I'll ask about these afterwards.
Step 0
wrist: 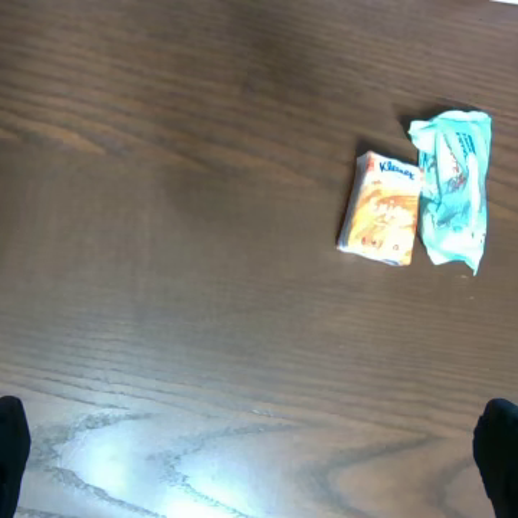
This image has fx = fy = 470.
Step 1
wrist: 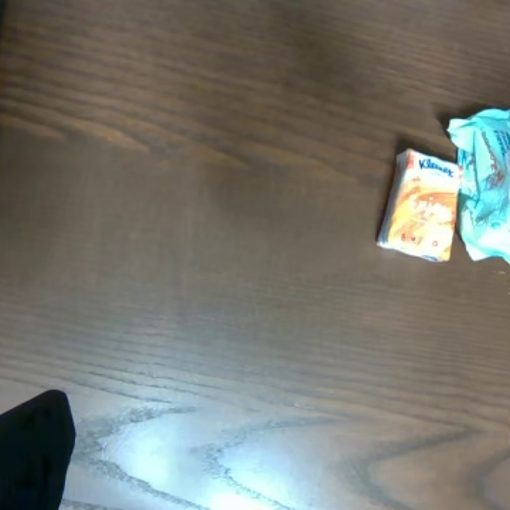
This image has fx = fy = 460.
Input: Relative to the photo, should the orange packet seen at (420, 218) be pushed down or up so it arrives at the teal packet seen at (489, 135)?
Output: up
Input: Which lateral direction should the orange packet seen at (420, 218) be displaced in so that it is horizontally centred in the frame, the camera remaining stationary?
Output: left
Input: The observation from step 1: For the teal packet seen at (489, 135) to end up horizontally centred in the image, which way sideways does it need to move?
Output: left
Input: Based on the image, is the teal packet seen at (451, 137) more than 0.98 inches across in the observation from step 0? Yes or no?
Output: yes
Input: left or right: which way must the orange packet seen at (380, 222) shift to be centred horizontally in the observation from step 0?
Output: left
